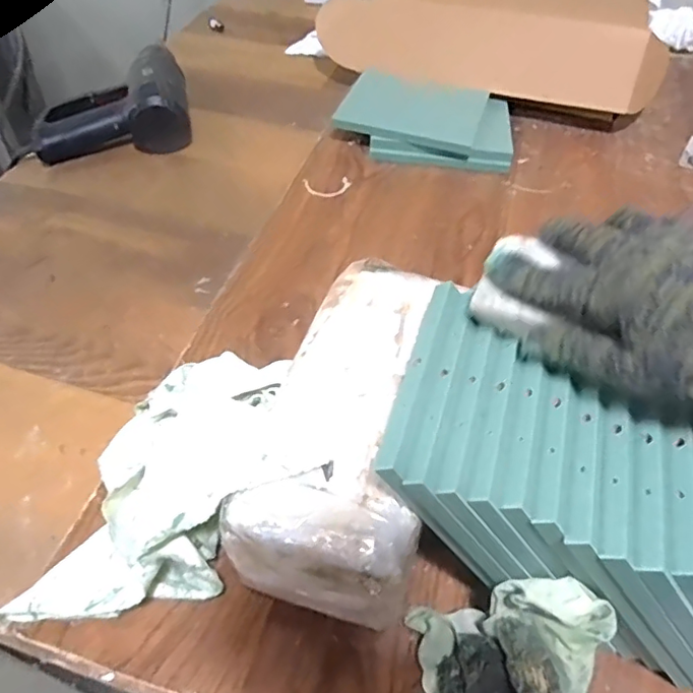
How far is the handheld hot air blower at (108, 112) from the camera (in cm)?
70.4
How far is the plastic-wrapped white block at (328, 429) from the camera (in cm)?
38.9
